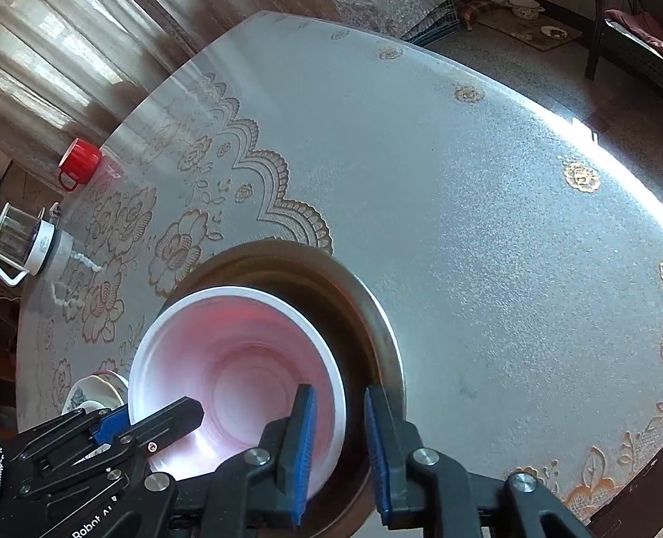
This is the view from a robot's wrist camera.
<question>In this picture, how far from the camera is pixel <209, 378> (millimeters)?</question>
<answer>184 millimeters</answer>
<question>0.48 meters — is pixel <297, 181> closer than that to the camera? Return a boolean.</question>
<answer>true</answer>
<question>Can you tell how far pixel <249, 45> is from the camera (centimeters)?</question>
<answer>48.8 centimeters</answer>
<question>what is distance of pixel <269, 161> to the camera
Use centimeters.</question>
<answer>29.7 centimeters</answer>
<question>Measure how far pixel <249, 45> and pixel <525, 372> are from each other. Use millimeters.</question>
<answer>635 millimeters</answer>
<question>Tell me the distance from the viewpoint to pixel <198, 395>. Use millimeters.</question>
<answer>180 millimeters</answer>
